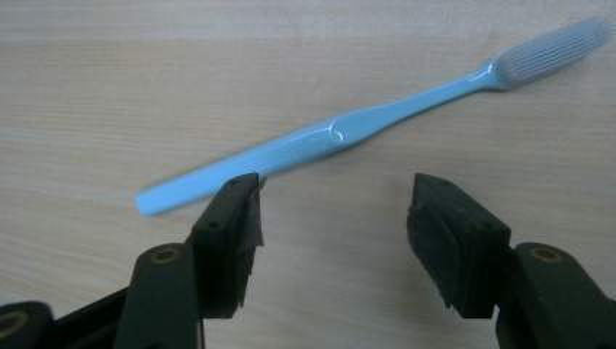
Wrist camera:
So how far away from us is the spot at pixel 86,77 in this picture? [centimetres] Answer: 16.2
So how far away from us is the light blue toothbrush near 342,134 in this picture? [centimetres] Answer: 12.3
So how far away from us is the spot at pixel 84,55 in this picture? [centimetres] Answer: 16.0
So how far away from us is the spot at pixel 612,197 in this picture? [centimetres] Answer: 10.4
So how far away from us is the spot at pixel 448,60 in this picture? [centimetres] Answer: 11.1
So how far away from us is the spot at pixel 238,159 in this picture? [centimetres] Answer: 13.9
